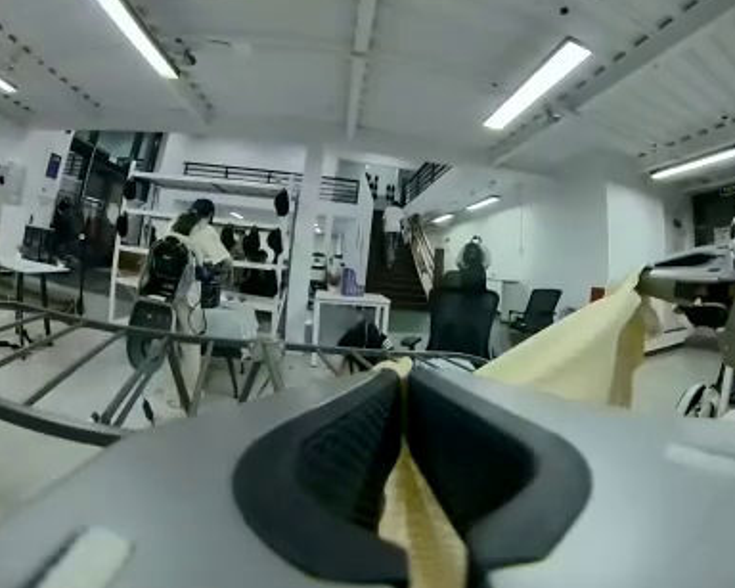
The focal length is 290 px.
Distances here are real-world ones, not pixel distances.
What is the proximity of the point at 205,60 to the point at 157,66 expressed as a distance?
610 mm

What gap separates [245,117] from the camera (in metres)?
3.220

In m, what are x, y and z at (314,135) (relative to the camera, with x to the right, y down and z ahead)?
(-0.721, -1.995, 3.308)

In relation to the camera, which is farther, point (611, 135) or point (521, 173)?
point (521, 173)

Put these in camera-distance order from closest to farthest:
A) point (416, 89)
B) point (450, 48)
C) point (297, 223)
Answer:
point (450, 48) < point (416, 89) < point (297, 223)

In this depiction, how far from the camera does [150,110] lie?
2989 millimetres

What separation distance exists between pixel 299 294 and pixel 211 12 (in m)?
2.968

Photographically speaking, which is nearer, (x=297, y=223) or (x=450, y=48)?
(x=450, y=48)

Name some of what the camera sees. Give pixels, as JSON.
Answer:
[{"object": "yellow cloth", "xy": [422, 537]}]

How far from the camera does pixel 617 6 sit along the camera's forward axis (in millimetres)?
838

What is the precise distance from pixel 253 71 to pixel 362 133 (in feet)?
5.138

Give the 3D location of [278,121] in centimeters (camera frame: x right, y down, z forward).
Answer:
(-121.5, -216.5, 324.9)

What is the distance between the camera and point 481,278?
2.038 metres

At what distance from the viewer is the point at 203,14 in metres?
1.453

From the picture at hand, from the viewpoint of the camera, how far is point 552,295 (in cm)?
329.7

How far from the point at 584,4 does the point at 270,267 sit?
11.270ft

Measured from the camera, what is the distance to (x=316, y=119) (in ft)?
10.589

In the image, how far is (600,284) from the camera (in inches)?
121.02
